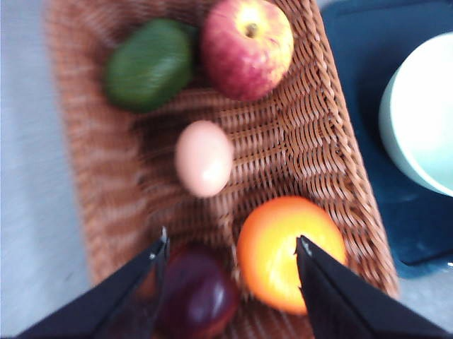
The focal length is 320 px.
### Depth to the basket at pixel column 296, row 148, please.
approx. 11.0 inches

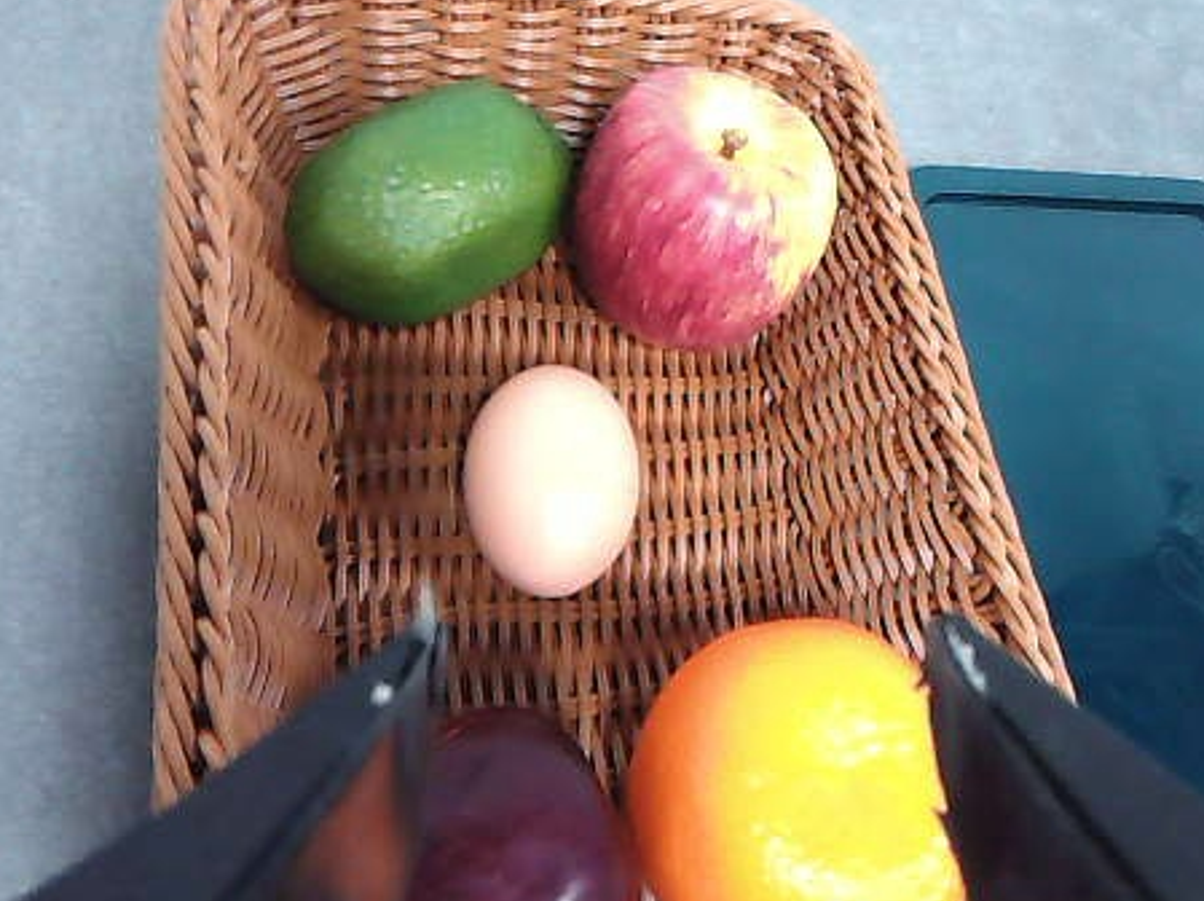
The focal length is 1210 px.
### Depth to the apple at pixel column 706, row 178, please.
approx. 12.2 inches

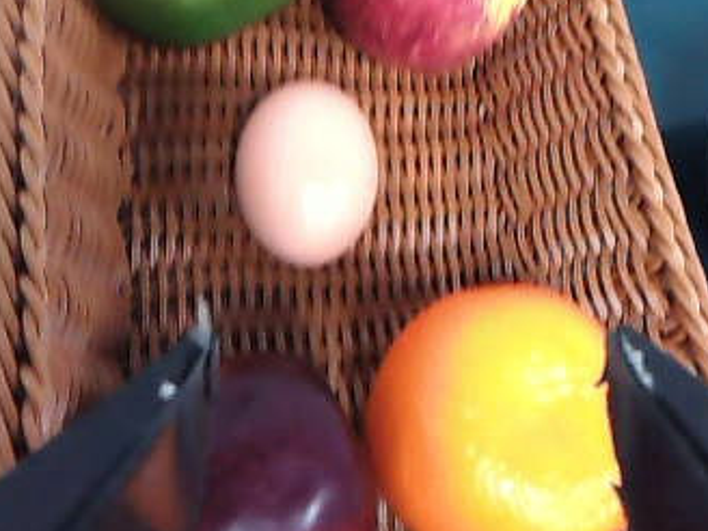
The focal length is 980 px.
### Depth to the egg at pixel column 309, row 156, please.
approx. 11.5 inches

